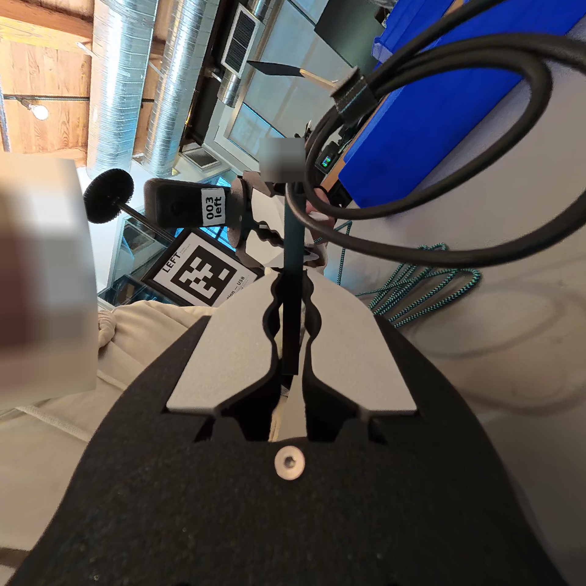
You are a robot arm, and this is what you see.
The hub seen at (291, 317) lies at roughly 0.136 m from the camera.
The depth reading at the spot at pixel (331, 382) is 0.070 m.
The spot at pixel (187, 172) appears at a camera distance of 4.152 m.
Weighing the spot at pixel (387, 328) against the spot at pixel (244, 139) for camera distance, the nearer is the spot at pixel (387, 328).
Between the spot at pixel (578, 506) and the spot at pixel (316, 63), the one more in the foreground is the spot at pixel (578, 506).
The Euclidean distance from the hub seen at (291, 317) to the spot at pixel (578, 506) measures 0.122 m.
